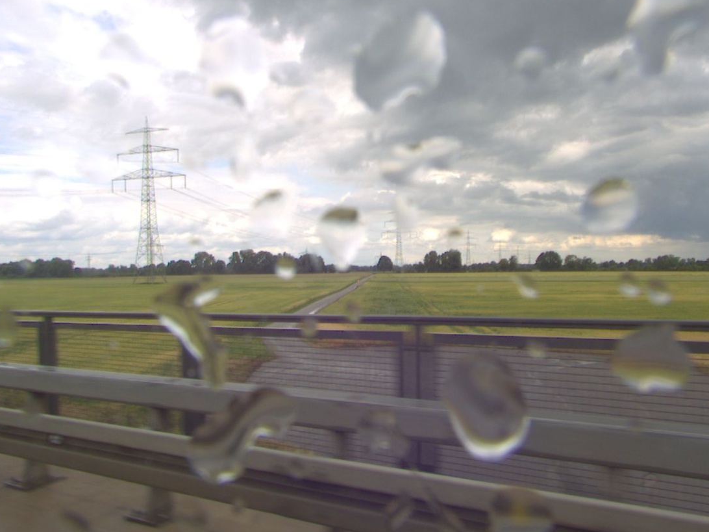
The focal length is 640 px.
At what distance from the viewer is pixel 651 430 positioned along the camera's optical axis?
2339 centimetres

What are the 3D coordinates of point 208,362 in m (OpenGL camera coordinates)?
(-1.16, -0.73, -5.03)

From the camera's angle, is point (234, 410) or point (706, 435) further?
point (234, 410)

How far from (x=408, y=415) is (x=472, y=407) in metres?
3.42

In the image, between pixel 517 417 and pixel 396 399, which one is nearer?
pixel 517 417

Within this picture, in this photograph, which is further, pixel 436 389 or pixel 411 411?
pixel 411 411

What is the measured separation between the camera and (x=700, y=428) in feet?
77.4

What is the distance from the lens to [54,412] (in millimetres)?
6057

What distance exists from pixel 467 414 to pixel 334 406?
5.62 metres

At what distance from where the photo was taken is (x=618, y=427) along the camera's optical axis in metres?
24.0

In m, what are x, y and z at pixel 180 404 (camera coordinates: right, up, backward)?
(-7.03, -5.37, -25.61)

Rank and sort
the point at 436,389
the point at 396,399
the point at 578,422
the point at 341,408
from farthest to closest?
the point at 396,399
the point at 341,408
the point at 578,422
the point at 436,389

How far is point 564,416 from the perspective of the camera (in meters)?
25.9

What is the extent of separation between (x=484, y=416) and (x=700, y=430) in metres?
7.83

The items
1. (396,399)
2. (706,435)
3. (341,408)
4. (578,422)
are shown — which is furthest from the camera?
(396,399)

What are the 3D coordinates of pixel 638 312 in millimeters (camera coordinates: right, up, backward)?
(30641, -4865, -68778)

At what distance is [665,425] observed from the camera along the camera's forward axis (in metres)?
24.1

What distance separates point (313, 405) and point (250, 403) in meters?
2.72

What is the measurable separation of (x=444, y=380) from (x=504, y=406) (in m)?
25.2

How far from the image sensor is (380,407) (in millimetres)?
27212

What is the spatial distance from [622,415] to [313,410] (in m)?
12.6

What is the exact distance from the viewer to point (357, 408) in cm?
2668

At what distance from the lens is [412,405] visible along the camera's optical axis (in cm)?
2766
